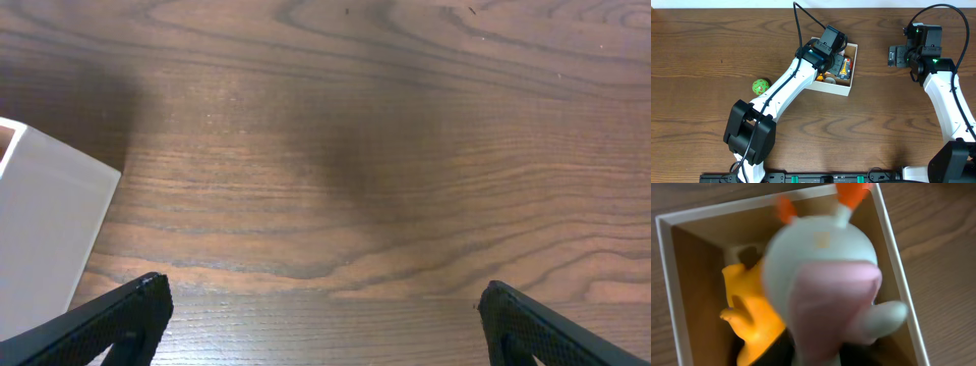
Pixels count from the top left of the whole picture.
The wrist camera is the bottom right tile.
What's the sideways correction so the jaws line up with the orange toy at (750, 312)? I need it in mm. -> 64mm left
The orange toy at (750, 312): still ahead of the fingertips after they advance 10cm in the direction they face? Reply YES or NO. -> NO
